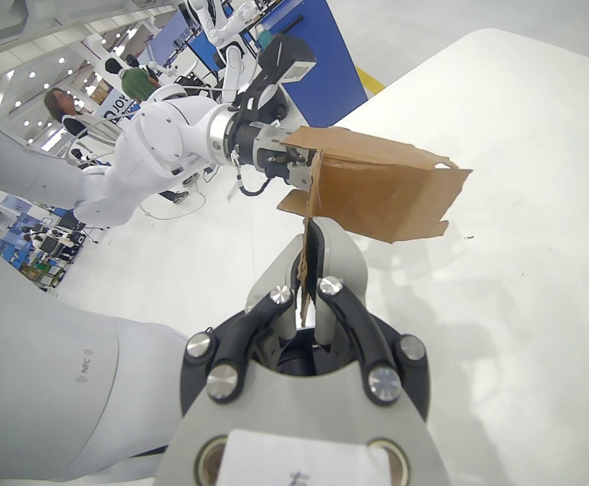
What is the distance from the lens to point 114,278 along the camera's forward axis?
2.43 m

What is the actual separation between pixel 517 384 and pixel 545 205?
0.23 meters

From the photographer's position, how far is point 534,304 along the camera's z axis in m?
0.25

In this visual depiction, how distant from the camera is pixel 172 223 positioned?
232.4 cm

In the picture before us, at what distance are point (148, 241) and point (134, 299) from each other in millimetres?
718

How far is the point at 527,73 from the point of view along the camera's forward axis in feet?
1.31

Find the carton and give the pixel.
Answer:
(382, 193)

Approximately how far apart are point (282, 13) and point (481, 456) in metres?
1.67

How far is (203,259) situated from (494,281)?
1753mm

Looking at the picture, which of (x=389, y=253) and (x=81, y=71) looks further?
(x=81, y=71)

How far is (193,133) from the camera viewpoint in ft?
0.92

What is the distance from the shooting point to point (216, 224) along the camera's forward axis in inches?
73.14

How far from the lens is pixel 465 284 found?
29.9 cm

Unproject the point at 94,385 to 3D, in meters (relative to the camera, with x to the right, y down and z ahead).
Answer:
(-0.250, 0.180, 0.229)

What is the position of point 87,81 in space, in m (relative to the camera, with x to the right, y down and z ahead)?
(-4.565, -3.148, 4.034)

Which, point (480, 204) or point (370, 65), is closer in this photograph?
point (480, 204)

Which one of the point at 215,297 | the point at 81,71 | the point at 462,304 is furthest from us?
the point at 81,71

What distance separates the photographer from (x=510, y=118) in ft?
1.24
